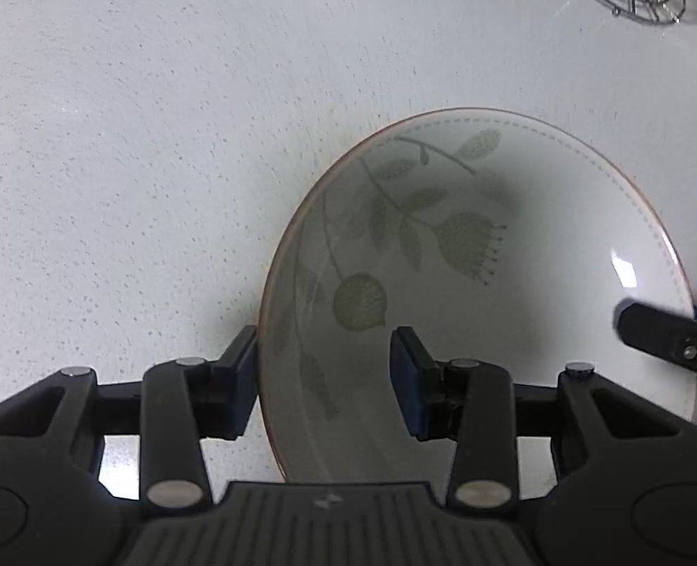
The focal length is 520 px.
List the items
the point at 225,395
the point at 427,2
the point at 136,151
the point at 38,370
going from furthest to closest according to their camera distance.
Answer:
the point at 427,2 > the point at 136,151 > the point at 38,370 > the point at 225,395

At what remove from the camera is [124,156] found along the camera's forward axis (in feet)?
0.697

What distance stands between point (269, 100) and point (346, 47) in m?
0.052

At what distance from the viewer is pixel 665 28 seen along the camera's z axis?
30.9cm

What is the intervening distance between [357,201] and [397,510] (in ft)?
0.425

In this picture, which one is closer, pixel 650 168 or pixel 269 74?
pixel 269 74

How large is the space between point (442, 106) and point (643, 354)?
0.153 m

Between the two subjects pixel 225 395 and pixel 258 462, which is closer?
pixel 225 395

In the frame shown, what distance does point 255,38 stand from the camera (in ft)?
0.775

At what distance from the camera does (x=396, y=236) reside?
197 millimetres

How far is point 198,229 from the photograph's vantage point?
0.214 metres

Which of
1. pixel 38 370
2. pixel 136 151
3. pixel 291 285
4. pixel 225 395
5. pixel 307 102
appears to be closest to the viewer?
pixel 225 395

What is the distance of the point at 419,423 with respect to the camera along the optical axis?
0.371ft

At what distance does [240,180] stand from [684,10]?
0.375 metres

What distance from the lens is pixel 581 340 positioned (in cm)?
20.7

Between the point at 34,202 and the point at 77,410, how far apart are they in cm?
16.2

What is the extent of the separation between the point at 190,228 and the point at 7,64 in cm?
13.5

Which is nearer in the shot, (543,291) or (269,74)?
(543,291)

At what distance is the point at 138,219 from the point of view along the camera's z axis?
0.687 feet

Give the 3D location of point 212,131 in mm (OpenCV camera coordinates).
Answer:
(-61, -68, 224)

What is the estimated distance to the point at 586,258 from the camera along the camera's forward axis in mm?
201

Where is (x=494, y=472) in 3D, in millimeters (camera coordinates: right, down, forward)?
(21, 28, 70)

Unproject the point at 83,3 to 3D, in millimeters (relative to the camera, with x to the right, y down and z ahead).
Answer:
(-140, -144, 221)
